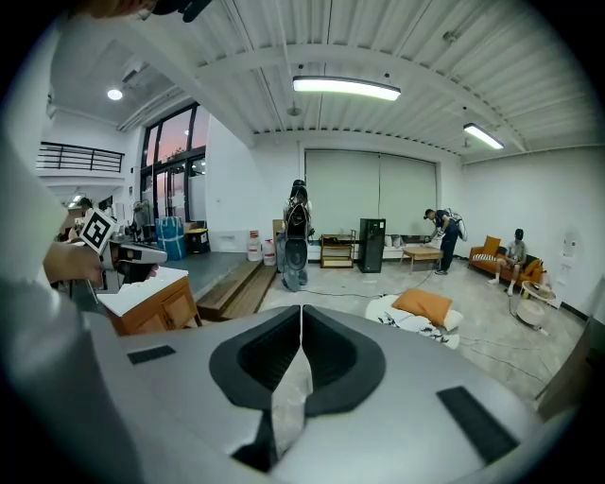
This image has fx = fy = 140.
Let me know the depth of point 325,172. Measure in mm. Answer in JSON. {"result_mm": 2948}
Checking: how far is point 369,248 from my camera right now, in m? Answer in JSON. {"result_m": 2.505}
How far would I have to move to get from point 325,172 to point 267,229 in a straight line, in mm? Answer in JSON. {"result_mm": 1775}
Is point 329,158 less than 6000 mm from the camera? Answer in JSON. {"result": true}
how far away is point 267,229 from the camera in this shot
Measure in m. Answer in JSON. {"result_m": 3.045}
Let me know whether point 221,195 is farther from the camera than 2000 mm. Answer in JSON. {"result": true}
